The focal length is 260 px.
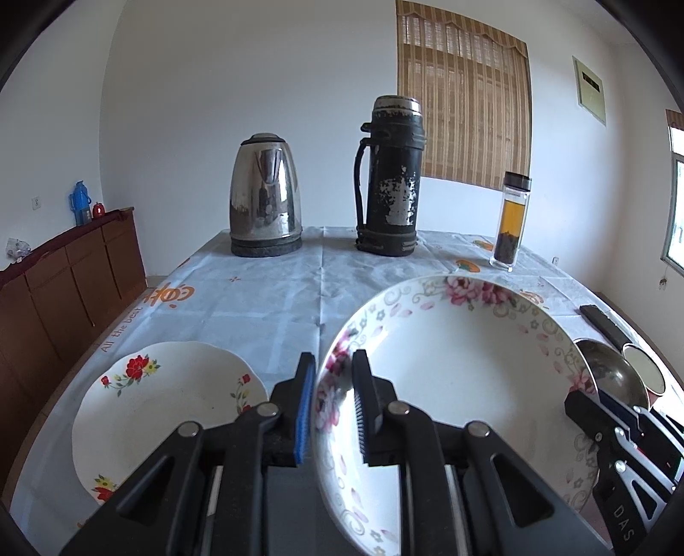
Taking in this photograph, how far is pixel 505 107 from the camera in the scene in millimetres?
1307

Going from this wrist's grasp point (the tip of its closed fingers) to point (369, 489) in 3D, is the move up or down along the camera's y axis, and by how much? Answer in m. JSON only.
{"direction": "down", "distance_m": 0.054}

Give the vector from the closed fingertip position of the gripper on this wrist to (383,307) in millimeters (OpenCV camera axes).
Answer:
(28, -26, 16)

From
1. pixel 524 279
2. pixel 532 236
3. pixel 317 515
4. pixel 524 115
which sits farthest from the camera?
pixel 532 236

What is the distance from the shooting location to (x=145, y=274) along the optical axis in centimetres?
196.2

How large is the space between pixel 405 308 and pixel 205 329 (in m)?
0.24

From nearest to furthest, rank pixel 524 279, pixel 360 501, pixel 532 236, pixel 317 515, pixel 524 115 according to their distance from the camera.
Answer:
pixel 360 501
pixel 317 515
pixel 524 279
pixel 524 115
pixel 532 236

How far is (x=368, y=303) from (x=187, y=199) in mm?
2025

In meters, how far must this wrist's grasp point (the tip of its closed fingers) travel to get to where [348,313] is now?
0.20

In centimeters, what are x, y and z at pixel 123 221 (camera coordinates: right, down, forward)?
(-173.6, -58.3, 157.6)

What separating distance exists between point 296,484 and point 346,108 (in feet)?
5.97

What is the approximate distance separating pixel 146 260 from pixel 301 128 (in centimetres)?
173.0

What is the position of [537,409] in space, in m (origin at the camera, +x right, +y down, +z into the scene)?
(0.129, 0.074, 0.117)

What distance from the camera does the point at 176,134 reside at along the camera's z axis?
4.635 feet

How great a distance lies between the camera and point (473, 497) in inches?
1.80

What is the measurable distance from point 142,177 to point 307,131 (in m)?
1.40

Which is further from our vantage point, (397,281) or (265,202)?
(265,202)

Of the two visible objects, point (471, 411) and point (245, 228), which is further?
point (245, 228)

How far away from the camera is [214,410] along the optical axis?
0.604ft

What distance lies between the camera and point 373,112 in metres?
0.42

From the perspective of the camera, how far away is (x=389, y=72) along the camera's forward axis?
125.3cm

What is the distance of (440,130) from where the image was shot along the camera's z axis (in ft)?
4.85

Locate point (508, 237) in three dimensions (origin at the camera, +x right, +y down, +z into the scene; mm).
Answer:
(381, -121, 471)

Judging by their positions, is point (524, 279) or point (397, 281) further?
point (524, 279)

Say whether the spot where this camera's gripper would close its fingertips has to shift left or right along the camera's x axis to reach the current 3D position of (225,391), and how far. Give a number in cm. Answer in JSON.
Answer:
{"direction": "left", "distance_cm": 9.1}

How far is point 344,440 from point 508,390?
0.11 metres

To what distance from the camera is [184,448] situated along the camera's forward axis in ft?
0.18
